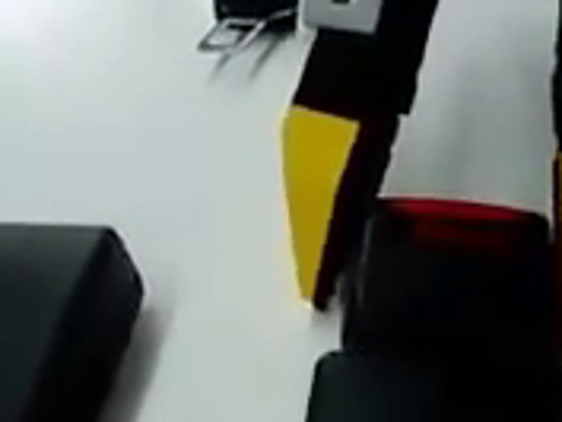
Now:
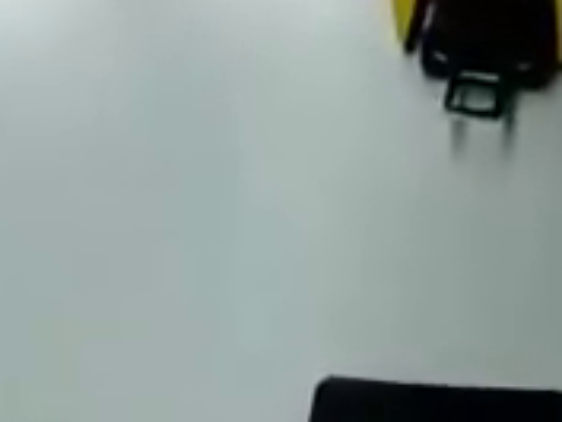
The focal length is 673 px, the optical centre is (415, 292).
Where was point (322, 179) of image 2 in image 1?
[111, 102]
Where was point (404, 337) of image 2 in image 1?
[115, 203]
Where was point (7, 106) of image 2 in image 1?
out of view
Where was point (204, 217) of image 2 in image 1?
[22, 131]
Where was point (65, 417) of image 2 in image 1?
out of view
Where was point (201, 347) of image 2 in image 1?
out of view
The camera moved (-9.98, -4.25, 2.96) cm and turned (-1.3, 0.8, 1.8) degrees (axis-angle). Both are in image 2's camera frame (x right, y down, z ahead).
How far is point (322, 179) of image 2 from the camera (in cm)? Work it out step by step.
In image 1: (111, 102)
Lens distortion: too large to triangulate
Estimated depth ≈ 21.3 cm
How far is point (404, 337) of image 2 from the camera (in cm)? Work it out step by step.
In image 1: (115, 203)
Lens distortion: too large to triangulate
Estimated depth ≈ 17.3 cm
